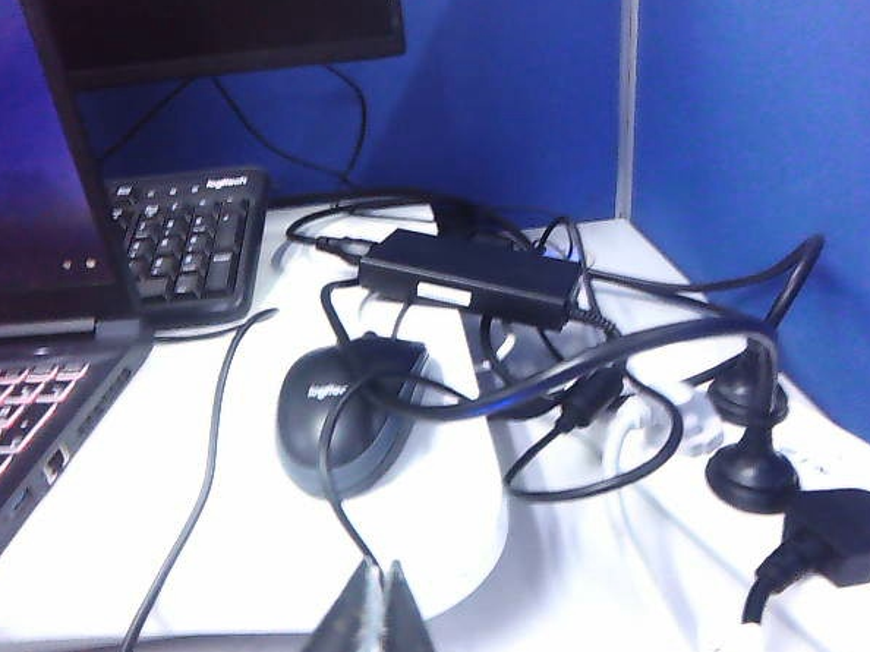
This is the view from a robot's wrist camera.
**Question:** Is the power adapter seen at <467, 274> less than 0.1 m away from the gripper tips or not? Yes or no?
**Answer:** no

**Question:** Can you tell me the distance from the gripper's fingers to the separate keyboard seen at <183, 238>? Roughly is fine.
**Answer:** The fingertips are 0.40 m from the separate keyboard seen at <183, 238>.

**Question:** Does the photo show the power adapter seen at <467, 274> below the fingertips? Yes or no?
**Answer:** No.

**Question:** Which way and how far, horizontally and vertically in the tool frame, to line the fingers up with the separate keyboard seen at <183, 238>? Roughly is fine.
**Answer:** Aligning the claw with the separate keyboard seen at <183, 238> in the end effector's frame takes 0.17 m left and 0.11 m down.

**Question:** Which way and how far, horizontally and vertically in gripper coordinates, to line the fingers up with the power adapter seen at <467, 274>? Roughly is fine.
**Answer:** The in-plane displacement from the gripper axis to the power adapter seen at <467, 274> amounts to 0.02 m right and 0.11 m down.

